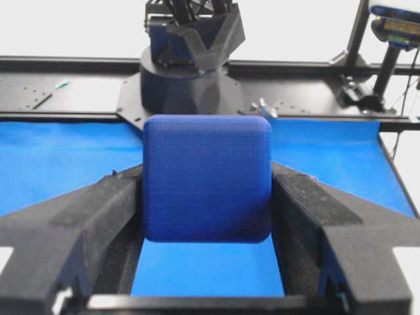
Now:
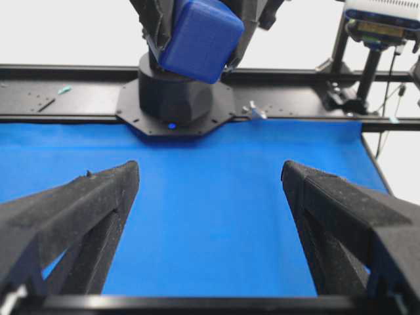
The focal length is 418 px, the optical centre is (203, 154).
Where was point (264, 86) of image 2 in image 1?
[274, 80]
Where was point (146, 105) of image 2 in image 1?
[148, 104]
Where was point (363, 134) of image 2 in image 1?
[380, 134]
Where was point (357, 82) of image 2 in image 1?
[374, 76]
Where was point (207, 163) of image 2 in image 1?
hidden
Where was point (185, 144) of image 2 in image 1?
hidden
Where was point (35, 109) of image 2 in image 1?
[31, 105]
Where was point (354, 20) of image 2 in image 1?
[380, 17]
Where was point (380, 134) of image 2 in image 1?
[398, 134]
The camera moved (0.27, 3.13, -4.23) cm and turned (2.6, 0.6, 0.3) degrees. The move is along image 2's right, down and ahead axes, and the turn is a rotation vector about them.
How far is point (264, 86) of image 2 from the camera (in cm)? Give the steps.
Same point in image 1: (274, 80)
Lens distortion: small
Without the rotation = (274, 80) rotated by (-2.6, -0.6, -0.3) degrees = (269, 99)
Shift in y = 99 - 86 = 13 px
Pixels from centre = 99 - 154 = -55 px
Depth = (focal length * move down - pixels from centre * move ahead) / shift = (418 * 3.13 - (-55) * (-4.23)) / 13 = (1308.34 - 232.65) / 13 = 1075.69 / 13 = 82.7 cm
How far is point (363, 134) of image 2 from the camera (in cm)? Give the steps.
Same point in image 1: (380, 134)
Lens distortion: small
Without the rotation = (380, 134) rotated by (-2.6, -0.6, -0.3) degrees = (375, 152)
Shift in y = 152 - 134 = 18 px
Pixels from centre = 152 - 154 = -2 px
Depth = (focal length * move down - pixels from centre * move ahead) / shift = (418 * 3.13 - (-2) * (-4.23)) / 18 = (1308.34 - 8.46) / 18 = 1299.88 / 18 = 72.2 cm
